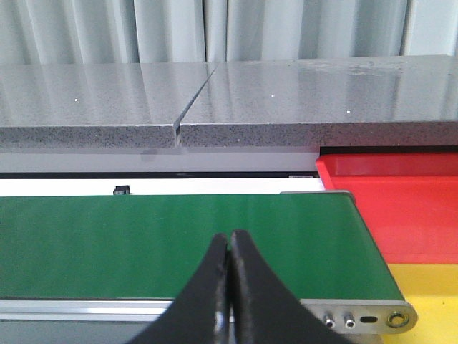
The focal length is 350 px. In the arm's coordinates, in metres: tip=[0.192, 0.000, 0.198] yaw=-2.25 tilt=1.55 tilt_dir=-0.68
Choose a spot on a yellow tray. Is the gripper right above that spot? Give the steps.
Yellow tray: at (428, 286)
Spot straight below the gripper: below the picture
Offset right in the picture ≈ 0.180 m
Offset up in the picture ≈ 0.171 m
Picture right, in the arm's axes = (cos(yaw), sin(yaw)) = (cos(-2.25), sin(-2.25)) = (-0.628, -0.778)
Picture up, in the arm's axes = (-sin(yaw), cos(yaw)) = (0.778, -0.628)
Move = offset right × picture right + offset up × picture up = 0.180 × (-0.628, -0.778) + 0.171 × (0.778, -0.628) = (0.020, -0.247) m
Goal = tip + move = (0.192, 0.000) + (0.020, -0.247) = (0.212, -0.247) m
Distance to move = √(0.020² + (-0.247)²) = 0.248 m
Lined up (within 0.02 m)? 0.248 ≥ 0.02, so no
